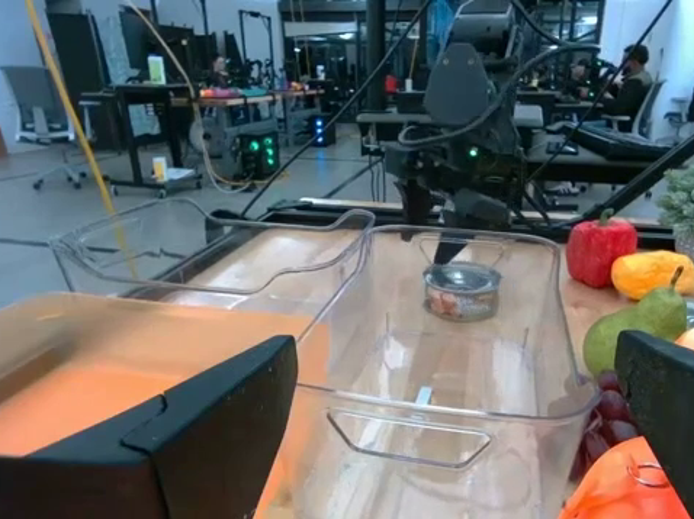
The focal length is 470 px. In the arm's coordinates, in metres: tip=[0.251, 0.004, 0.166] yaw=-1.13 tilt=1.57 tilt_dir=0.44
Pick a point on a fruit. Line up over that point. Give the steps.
Fruit: pixel (642, 270)
Going straight down, the gripper lands: below the image
Gap right in the image: about 0.230 m
Gap up in the image: about 0.359 m
Image right, in the arm's axes = (cos(yaw), sin(yaw)) = (cos(-1.13), sin(-1.13)) = (0.427, -0.904)
Image up, in the arm's axes = (-sin(yaw), cos(yaw)) = (0.904, 0.427)
Move = gap right * image right + gap up * image up = 0.230 * (0.427, -0.904) + 0.359 * (0.904, 0.427) = (0.423, -0.055) m
New position = tip + move = (0.251, 0.004) + (0.423, -0.055) = (0.674, -0.051) m
Distance to move = sqrt(0.423^2 + (-0.055)^2) = 0.427 m
Lined up to begin with (within 0.02 m)? 0.427 >= 0.02, so no
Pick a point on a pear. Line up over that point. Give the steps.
Pear: pixel (655, 316)
Going straight down, the gripper lands: below the image
Gap right in the image: about 0.169 m
Gap up in the image: about 0.213 m
Image right, in the arm's axes = (cos(yaw), sin(yaw)) = (cos(-1.13), sin(-1.13)) = (0.427, -0.904)
Image up, in the arm's axes = (-sin(yaw), cos(yaw)) = (0.904, 0.427)
Move = gap right * image right + gap up * image up = 0.169 * (0.427, -0.904) + 0.213 * (0.904, 0.427) = (0.265, -0.062) m
New position = tip + move = (0.251, 0.004) + (0.265, -0.062) = (0.516, -0.058) m
Distance to move = sqrt(0.265^2 + (-0.062)^2) = 0.272 m
Lined up to begin with (within 0.02 m)? 0.272 >= 0.02, so no
